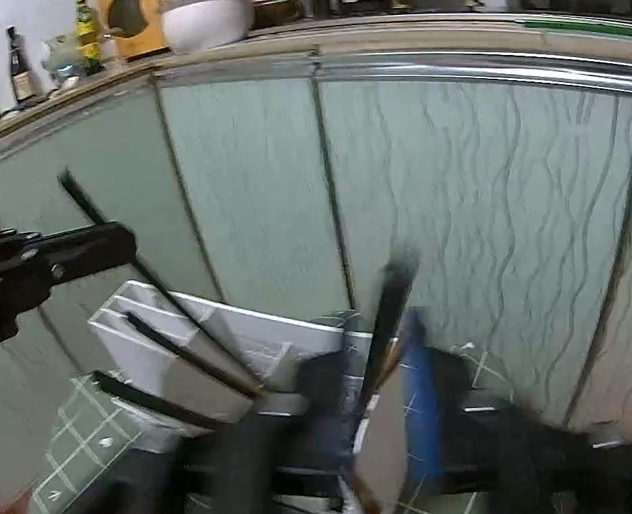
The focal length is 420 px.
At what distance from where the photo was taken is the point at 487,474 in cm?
6.5

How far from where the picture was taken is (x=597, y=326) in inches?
19.52

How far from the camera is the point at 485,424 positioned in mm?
75

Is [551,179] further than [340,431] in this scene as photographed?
Yes

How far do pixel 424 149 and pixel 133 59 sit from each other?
99.5 cm

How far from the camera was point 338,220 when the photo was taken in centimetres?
71.3

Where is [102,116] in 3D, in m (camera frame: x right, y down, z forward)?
(-0.456, -0.279, 0.758)

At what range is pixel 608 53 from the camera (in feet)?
1.058

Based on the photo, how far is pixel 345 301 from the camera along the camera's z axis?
0.824 metres

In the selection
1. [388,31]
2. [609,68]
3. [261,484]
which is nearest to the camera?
[261,484]

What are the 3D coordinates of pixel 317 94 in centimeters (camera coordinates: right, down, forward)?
(-0.2, -24.3, 59.4)

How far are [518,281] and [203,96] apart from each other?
655 millimetres

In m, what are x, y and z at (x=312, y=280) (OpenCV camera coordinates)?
(-0.007, 0.048, 0.852)

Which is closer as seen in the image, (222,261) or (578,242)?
(578,242)

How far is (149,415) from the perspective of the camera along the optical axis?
0.313 m

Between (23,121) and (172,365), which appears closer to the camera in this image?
(172,365)

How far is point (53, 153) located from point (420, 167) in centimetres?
69.1

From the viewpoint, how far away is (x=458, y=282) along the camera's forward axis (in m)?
0.625

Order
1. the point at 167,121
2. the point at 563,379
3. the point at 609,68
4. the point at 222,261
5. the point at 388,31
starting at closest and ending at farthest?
the point at 609,68
the point at 388,31
the point at 563,379
the point at 167,121
the point at 222,261

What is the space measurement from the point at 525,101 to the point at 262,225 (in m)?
0.572

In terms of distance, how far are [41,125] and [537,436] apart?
87.2cm

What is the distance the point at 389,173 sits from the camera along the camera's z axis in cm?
59.4

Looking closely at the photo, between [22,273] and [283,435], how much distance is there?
0.120 metres
